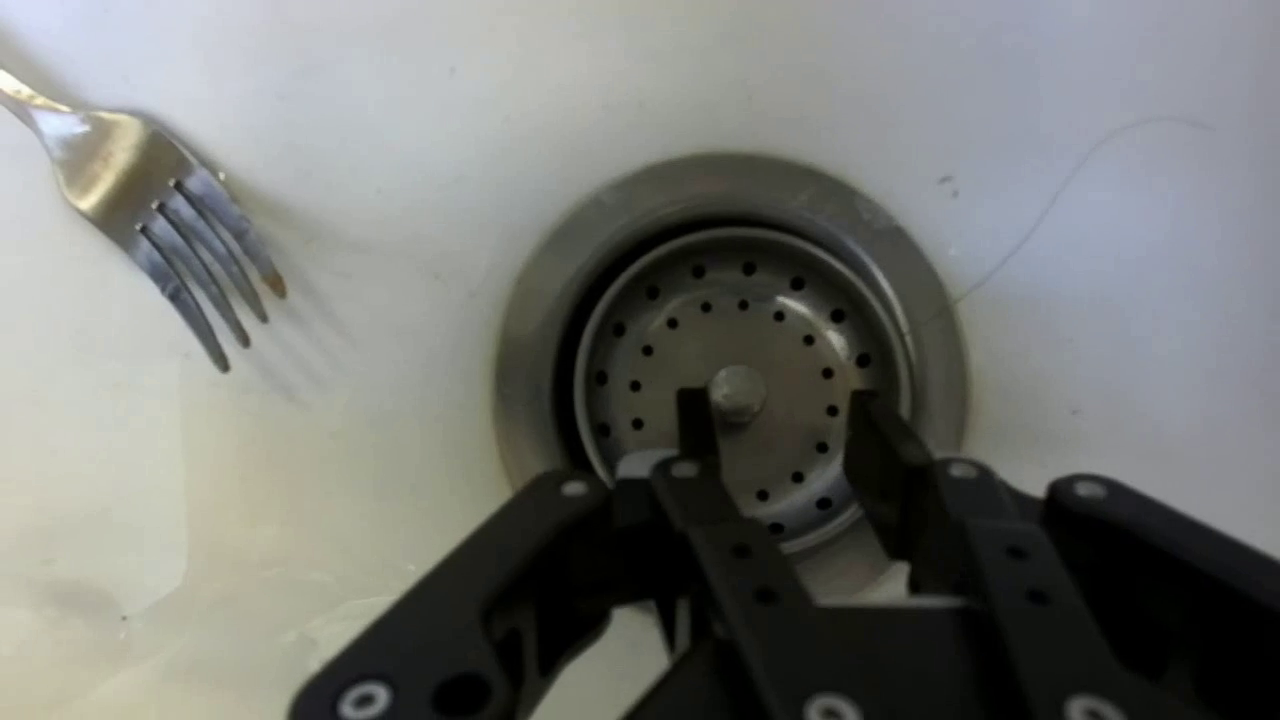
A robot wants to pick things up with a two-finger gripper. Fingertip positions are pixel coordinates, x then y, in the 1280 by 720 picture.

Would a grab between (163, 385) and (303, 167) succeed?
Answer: Yes

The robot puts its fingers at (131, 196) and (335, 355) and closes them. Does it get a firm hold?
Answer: No

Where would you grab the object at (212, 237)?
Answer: [[162, 359], [303, 196]]

